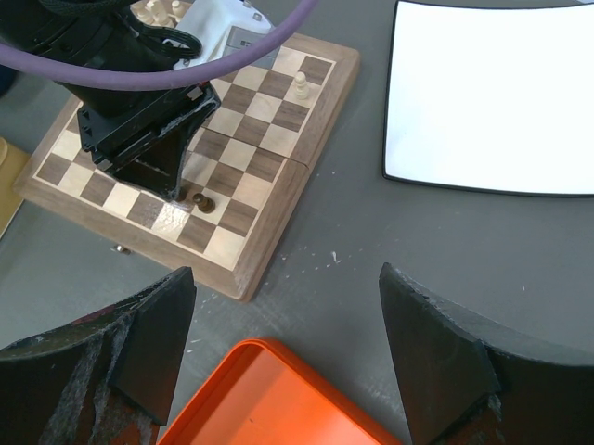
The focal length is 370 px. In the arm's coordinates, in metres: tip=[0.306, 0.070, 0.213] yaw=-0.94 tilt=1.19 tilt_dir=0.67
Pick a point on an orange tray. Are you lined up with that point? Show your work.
Orange tray: at (263, 398)
Going straight down, the gripper lands at: (312, 314)
Error right in the image ≈ -0.044 m
Error up in the image ≈ -0.073 m
Image right, in the arm's axes = (cos(yaw), sin(yaw)) = (cos(-0.94), sin(-0.94)) = (0.590, -0.808)
Image up, in the arm's axes = (-sin(yaw), cos(yaw)) = (0.808, 0.590)
Move = error right × image right + error up × image up = -0.044 × (0.590, -0.808) + (-0.073) × (0.808, 0.590) = (-0.085, -0.008) m
Target = tip + move = (0.306, 0.070) + (-0.085, -0.008) = (0.221, 0.062) m
Length of the move = √((-0.085)² + (-0.008)²) = 0.085 m
Lined up (within 0.02 m)? 0.085 ≥ 0.02, so no
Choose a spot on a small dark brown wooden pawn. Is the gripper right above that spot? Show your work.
Small dark brown wooden pawn: at (205, 204)
Going straight down, the gripper lands at: (312, 314)
Error right in the image ≈ -0.097 m
Error up in the image ≈ 0.097 m
Image right, in the arm's axes = (cos(yaw), sin(yaw)) = (cos(-0.94), sin(-0.94)) = (0.590, -0.808)
Image up, in the arm's axes = (-sin(yaw), cos(yaw)) = (0.808, 0.590)
Move = error right × image right + error up × image up = -0.097 × (0.590, -0.808) + 0.097 × (0.808, 0.590) = (0.021, 0.136) m
Target = tip + move = (0.306, 0.070) + (0.021, 0.136) = (0.327, 0.206) m
Length of the move = √(0.021² + 0.136²) = 0.138 m
Lined up (within 0.02 m)? 0.138 ≥ 0.02, so no
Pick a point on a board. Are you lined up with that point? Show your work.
Board: at (252, 157)
Going straight down, the gripper lands at: (312, 314)
Error right in the image ≈ -0.056 m
Error up in the image ≈ 0.150 m
Image right, in the arm's axes = (cos(yaw), sin(yaw)) = (cos(-0.94), sin(-0.94)) = (0.590, -0.808)
Image up, in the arm's axes = (-sin(yaw), cos(yaw)) = (0.808, 0.590)
Move = error right × image right + error up × image up = -0.056 × (0.590, -0.808) + 0.150 × (0.808, 0.590) = (0.088, 0.134) m
Target = tip + move = (0.306, 0.070) + (0.088, 0.134) = (0.394, 0.204) m
Length of the move = √(0.088² + 0.134²) = 0.160 m
Lined up (within 0.02 m)? 0.160 ≥ 0.02, so no
